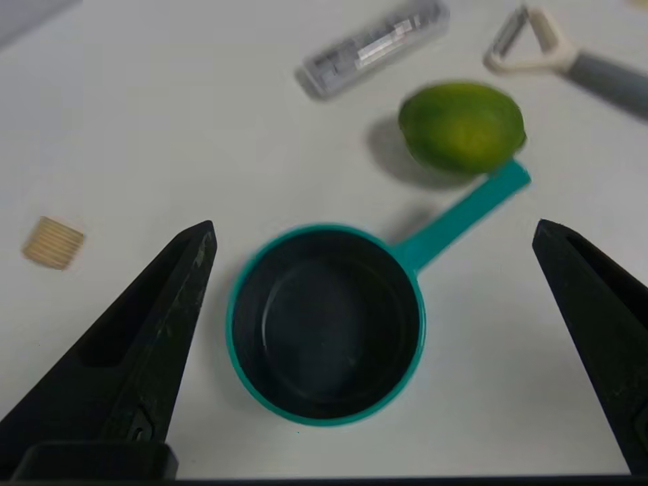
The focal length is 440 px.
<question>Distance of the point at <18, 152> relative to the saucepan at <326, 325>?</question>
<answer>30.0 cm.</answer>
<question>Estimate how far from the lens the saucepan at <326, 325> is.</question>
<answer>30.7 cm.</answer>
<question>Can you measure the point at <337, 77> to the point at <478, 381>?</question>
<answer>25.0 cm.</answer>
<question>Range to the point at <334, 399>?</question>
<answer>29.2 cm.</answer>
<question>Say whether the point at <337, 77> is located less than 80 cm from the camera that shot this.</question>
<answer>Yes.</answer>
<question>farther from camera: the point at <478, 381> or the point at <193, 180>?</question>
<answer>The point at <193, 180>.</answer>
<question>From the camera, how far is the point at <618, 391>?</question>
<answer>8.4 cm.</answer>
